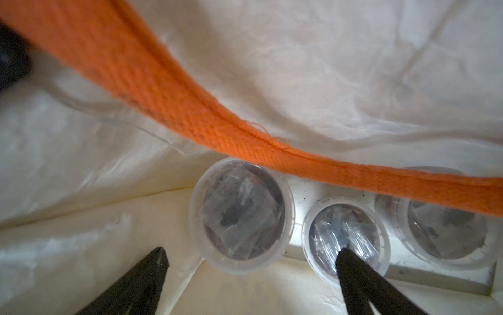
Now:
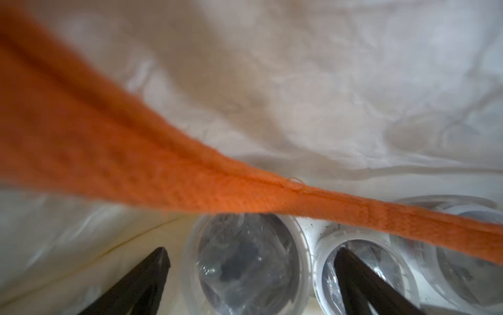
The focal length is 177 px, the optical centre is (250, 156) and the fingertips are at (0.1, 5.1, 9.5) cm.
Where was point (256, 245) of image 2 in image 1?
[250, 197]
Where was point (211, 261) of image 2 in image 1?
[213, 210]
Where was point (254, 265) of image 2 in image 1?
[248, 212]
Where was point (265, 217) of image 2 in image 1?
[258, 175]
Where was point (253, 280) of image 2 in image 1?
[247, 224]
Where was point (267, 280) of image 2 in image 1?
[258, 223]
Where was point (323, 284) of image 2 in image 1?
[310, 242]
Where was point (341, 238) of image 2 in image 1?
[327, 203]
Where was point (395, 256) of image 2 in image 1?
[374, 218]
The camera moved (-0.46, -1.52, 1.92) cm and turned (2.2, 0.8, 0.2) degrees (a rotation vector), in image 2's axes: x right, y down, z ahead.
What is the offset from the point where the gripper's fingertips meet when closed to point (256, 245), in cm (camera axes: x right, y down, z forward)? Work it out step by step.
Same point in image 1: (250, 197)
Lens distortion: small
Corrected for the turn = (250, 197) rotated by (-2.2, -0.8, -0.2) degrees = (248, 204)
Parallax in y = 204 - 245 = -41 px
Pixels from centre = 204 - 156 = 48 px
Depth = (focal length · move down - pixels from centre · move ahead) / parallax = (177 · (-1.52) - 48 · 1.92) / (-41) = (-269.04 - 92.16) / (-41) = -361.2 / (-41) = 8.8 cm
Right of the camera ≈ 0.3 cm
Down from the camera ≈ 4.1 cm
From the fingertips = (right, down, depth) - fingertips = (0.3, 4.1, 8.8) - (0.1, 5.1, 9.5) = (0.2, -1.0, -0.7) cm
If I closed now, would that point be between the fingertips? maybe
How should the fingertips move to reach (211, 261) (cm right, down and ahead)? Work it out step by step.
Same point in image 1: (213, 210)
Lens distortion: small
Corrected for the turn = (213, 210) rotated by (-2.2, -0.8, -0.2) degrees = (210, 218)
Parallax in y = 218 - 261 = -43 px
Pixels from centre = 218 - 156 = 62 px
Depth = (focal length · move down - pixels from centre · move ahead) / parallax = (177 · (-1.52) - 62 · 1.92) / (-43) = (-269.04 - 119.04) / (-43) = -388.08 / (-43) = 9.0 cm
Right of the camera ≈ -2.0 cm
Down from the camera ≈ 5.0 cm
From the fingertips = (right, down, depth) - fingertips = (-2.0, 5.0, 9.0) - (0.1, 5.1, 9.5) = (-2.1, -0.1, -0.5) cm
If I closed now, would that point be between the fingertips? maybe
